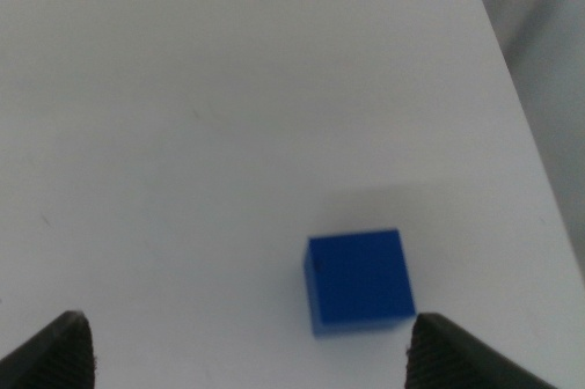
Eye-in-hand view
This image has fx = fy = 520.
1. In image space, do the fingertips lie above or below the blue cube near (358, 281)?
Below.
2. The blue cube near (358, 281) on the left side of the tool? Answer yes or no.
No.
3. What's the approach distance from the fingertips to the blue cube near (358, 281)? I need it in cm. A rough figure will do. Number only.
15
